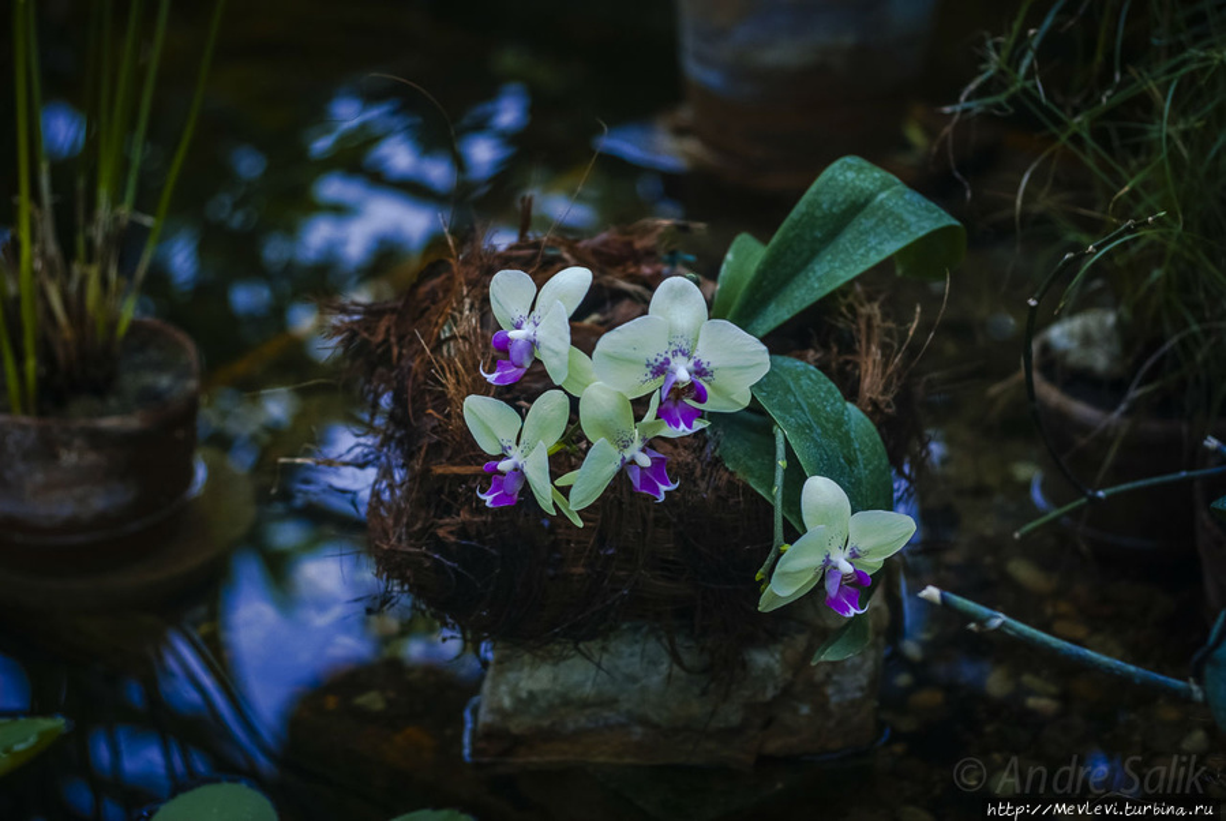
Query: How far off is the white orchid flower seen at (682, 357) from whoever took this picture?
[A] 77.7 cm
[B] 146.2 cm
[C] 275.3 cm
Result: A
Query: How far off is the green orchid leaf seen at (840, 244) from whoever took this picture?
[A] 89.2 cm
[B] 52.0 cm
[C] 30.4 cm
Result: A
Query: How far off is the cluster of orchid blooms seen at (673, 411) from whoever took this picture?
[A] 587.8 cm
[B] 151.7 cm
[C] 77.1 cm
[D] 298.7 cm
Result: C
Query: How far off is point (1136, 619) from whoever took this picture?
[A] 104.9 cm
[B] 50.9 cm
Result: A
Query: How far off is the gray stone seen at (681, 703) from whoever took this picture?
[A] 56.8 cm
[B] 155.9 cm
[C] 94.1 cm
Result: C
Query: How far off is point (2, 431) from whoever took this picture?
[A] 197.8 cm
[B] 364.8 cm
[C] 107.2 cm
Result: C
